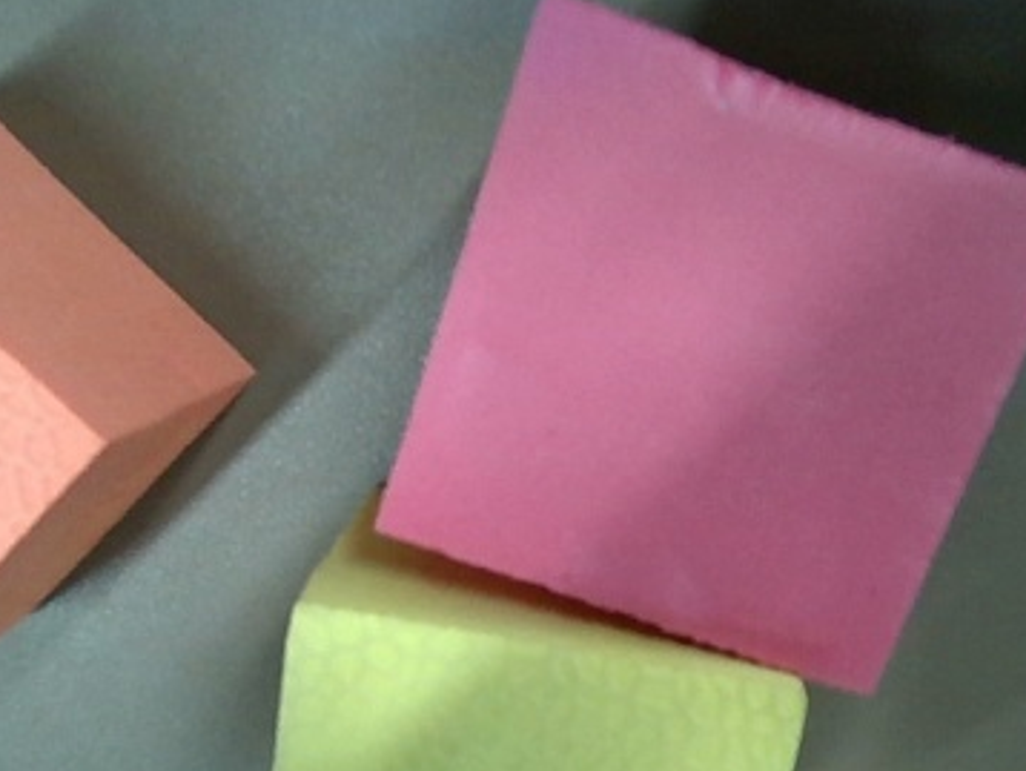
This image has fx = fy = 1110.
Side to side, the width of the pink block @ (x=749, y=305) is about 59 mm.
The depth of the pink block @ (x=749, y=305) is 116 mm.
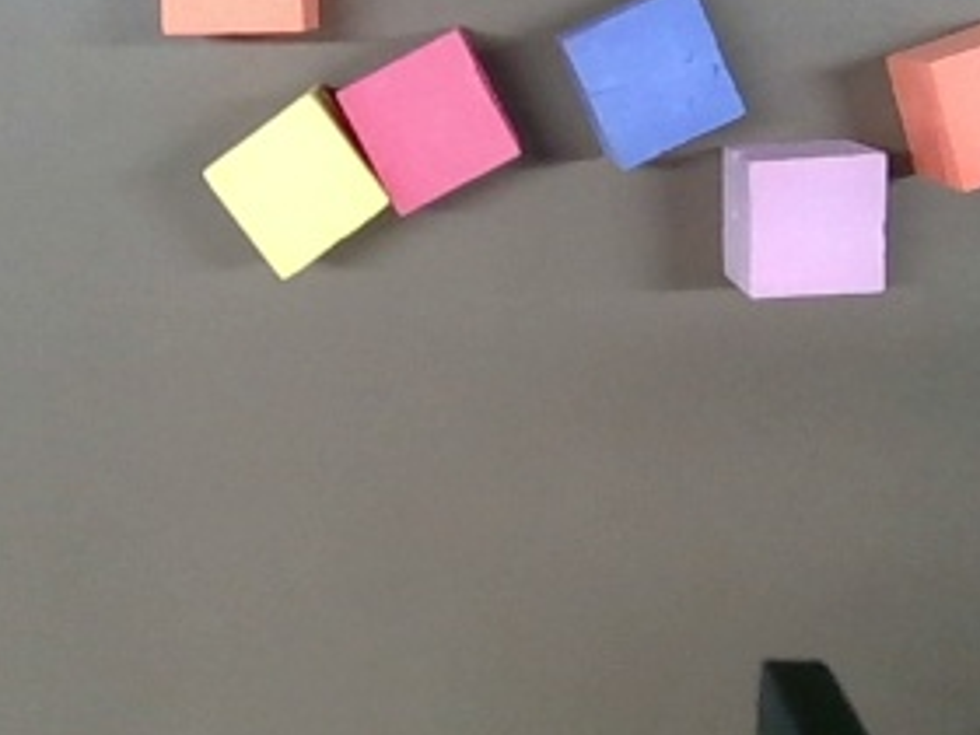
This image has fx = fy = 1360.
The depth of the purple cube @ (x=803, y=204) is 588 mm.
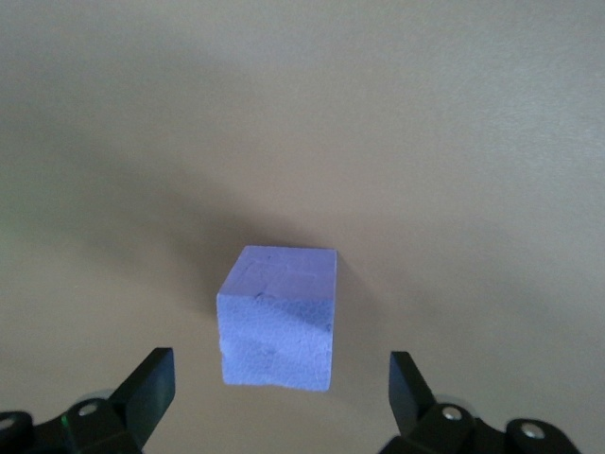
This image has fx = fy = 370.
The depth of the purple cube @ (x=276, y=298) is 175 mm.
